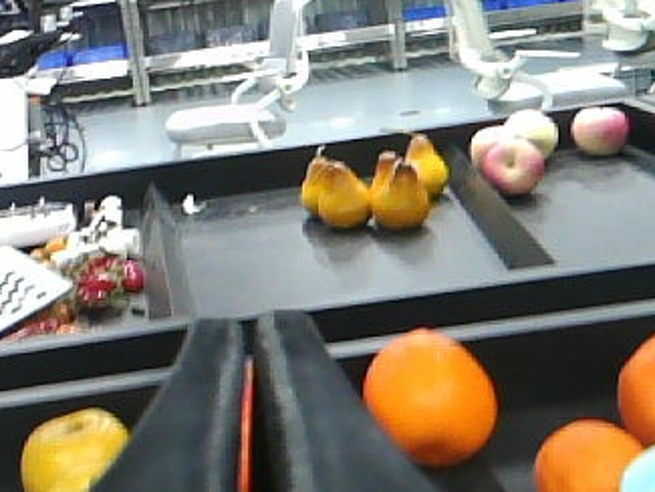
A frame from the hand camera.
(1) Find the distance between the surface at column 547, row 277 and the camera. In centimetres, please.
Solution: 93.3 centimetres
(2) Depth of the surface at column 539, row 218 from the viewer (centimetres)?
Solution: 131.5 centimetres
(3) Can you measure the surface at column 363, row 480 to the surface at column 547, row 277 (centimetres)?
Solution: 87.1 centimetres
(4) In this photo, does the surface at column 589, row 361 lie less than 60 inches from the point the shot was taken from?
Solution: Yes
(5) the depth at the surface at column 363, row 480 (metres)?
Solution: 0.084 metres
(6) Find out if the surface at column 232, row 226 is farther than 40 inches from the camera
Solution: Yes
